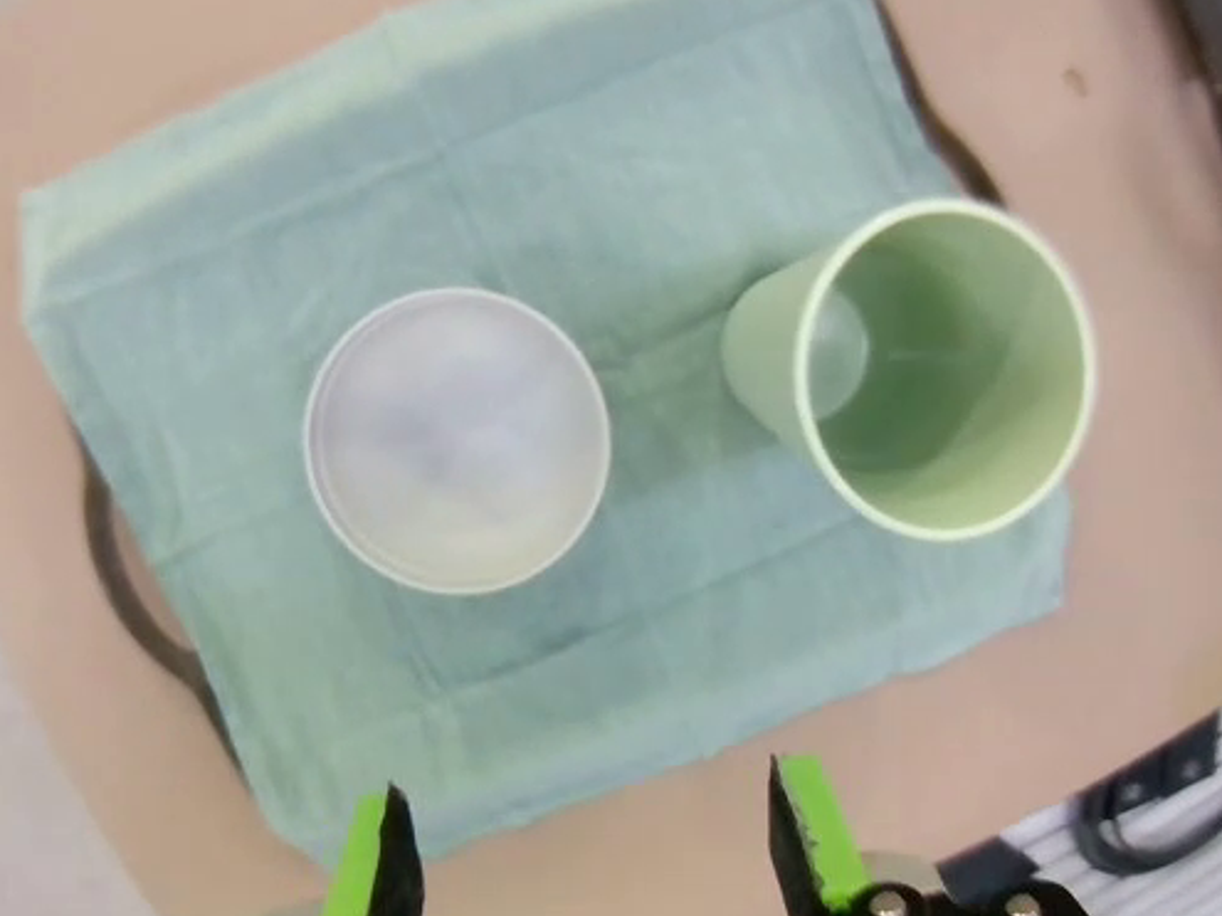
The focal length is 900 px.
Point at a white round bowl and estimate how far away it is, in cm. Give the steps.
Location: (460, 440)
Edges: (304, 440), (611, 440)
Apparent size = 611 - 304 = 307 px
Actual size ≈ 12.2 cm
Depth = focal length · actual size / apparent size = 900 · 12.2 / 307 = 35.8 cm
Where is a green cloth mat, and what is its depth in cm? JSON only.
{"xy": [499, 151], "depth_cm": 34.3}
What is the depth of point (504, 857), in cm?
42.6
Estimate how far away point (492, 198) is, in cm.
34.8
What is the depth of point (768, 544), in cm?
38.8
